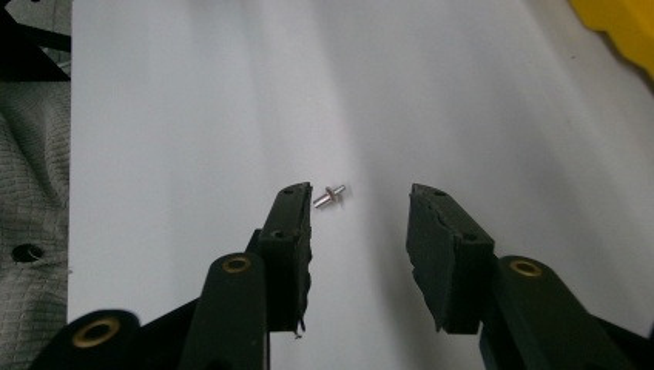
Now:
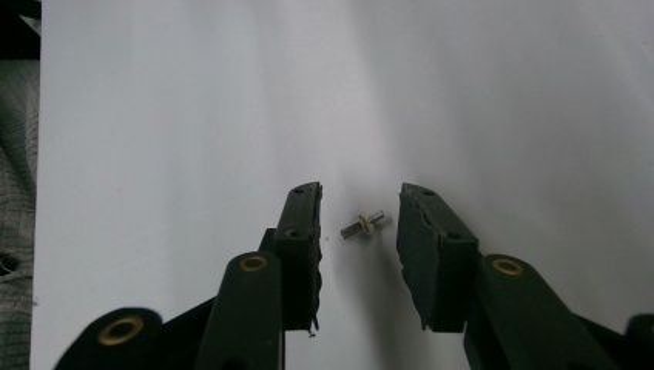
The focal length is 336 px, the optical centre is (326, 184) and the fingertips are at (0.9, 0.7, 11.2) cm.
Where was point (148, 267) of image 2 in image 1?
[163, 240]
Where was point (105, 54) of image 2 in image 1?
[125, 74]
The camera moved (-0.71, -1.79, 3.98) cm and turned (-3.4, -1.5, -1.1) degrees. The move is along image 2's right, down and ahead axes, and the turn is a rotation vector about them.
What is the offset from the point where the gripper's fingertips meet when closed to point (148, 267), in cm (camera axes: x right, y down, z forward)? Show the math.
Match in image 1: (163, 240)
Lens distortion: small
Without the rotation = (163, 240) rotated by (3.4, 1.5, 1.1) degrees = (174, 216)
Shift in y = 216 − 267 = -51 px
Pixels from centre = 216 − 184 = 32 px
Depth = (focal length × move down − pixels from centre × move ahead) / shift = (336 × (-1.79) − 32 × 3.98) / (-51) = (-601.44 − 127.36) / (-51) = -728.8 / (-51) = 14.3 cm
Right of the camera = (x − centre x) × depth / focal length = (148 − 326) × 14.3 / 336 = -7.6 cm
Down from the camera = (y − centre y) × depth / focal length = (267 − 184) × 14.3 / 336 = 3.5 cm
Offset = (right, down, depth) − fingertips = (-7.6, 3.5, 14.3) − (0.9, 0.7, 11.2) = (-8.5, 2.8, 3.1) cm
Is that point where the fingertips would close? no
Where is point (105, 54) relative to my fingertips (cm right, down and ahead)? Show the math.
Match in image 1: (125, 74)
Lens distortion: small
Without the rotation = (125, 74) rotated by (3.4, 1.5, 1.1) degrees = (135, 50)
Shift in x = 135 − 105 = 30 px
Pixels from centre = 135 − 326 = -191 px
Depth = (focal length × move right − pixels from centre × move ahead) / shift = (336 × (-0.71) − (-191) × 3.98) / 30 = (-238.56 − (-760.18)) / 30 = 521.62 / 30 = 17.4 cm
Right of the camera ≈ -11.6 cm
Down from the camera ≈ -6.8 cm
Offset = (right, down, depth) − fingertips = (-11.6, -6.8, 17.4) − (0.9, 0.7, 11.2) = (-12.5, -7.5, 6.2) cm
Is that point where the fingertips would close? no
